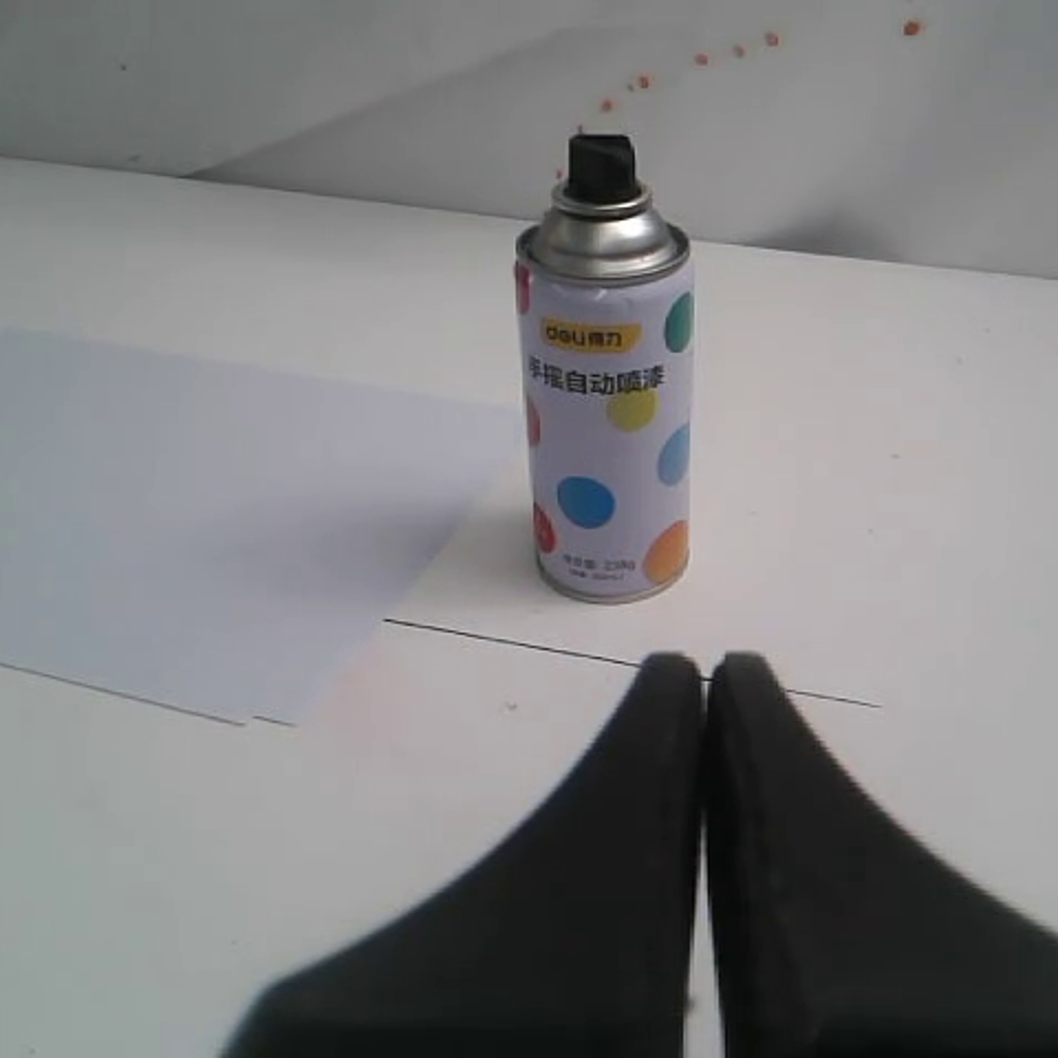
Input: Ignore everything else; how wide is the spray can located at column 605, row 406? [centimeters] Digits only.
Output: 5.9
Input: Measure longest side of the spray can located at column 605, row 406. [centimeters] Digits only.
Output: 16.7
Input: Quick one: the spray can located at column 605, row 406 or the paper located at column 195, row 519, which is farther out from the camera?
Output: paper
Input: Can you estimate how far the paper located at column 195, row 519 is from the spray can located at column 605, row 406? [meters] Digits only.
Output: 0.199
